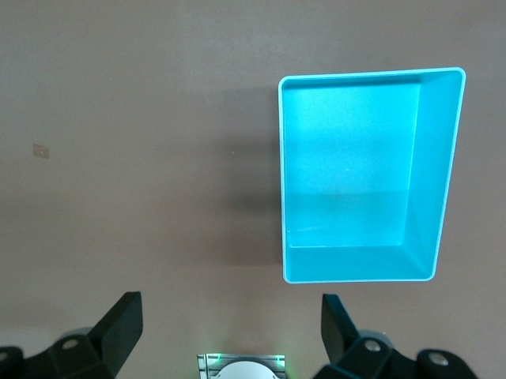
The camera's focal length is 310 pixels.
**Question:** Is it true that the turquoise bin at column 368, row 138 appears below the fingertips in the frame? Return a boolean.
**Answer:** false

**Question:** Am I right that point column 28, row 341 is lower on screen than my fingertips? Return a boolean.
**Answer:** true

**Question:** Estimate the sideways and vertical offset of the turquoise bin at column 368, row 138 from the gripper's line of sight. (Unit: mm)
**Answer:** right by 207 mm, up by 107 mm

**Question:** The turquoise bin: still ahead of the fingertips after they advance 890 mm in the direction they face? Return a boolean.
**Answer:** false

